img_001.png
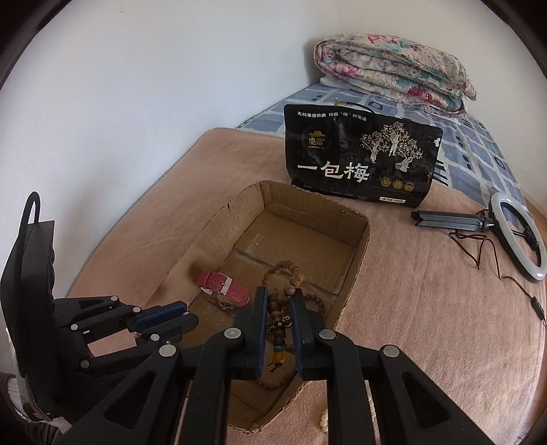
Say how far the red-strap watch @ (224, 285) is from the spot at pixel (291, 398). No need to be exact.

125 millimetres

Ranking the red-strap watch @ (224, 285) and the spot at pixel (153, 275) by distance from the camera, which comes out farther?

the spot at pixel (153, 275)

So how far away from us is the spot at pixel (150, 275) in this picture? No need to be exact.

285 millimetres

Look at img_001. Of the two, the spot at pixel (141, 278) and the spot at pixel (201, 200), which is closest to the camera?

the spot at pixel (141, 278)

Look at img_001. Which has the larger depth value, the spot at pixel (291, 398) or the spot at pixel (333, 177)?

the spot at pixel (333, 177)

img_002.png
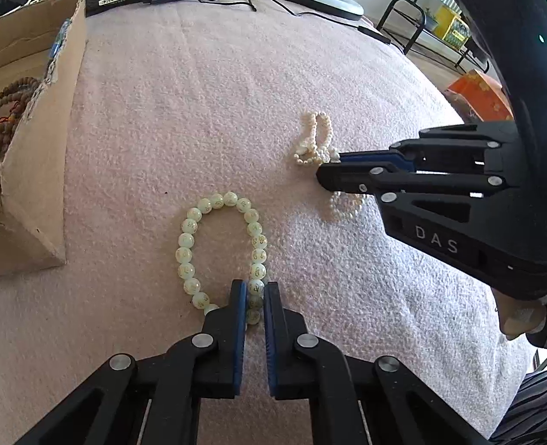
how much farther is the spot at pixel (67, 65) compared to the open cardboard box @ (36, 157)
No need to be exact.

32 millimetres

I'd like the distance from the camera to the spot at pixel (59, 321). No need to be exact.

87 millimetres

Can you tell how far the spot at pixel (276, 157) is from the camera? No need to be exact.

165 millimetres

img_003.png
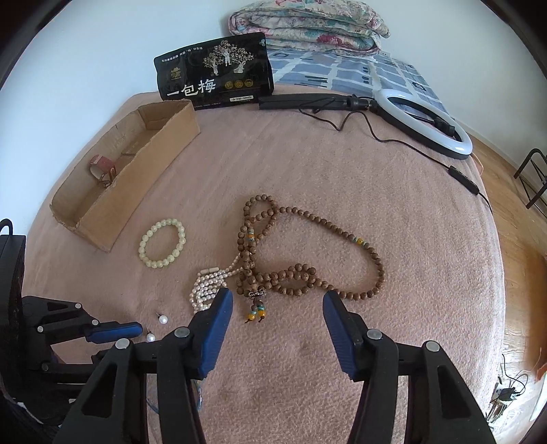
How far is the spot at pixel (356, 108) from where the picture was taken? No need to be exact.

326 millimetres

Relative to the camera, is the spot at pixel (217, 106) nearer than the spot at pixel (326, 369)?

no

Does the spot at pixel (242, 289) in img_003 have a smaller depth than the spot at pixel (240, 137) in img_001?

yes

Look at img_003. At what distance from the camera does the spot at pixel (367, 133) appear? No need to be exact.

293 millimetres

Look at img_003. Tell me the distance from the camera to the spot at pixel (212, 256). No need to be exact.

201 millimetres

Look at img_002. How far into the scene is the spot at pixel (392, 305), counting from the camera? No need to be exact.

146 millimetres

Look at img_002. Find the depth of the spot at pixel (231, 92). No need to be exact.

182 millimetres

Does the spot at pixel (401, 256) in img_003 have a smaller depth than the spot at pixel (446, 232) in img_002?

no

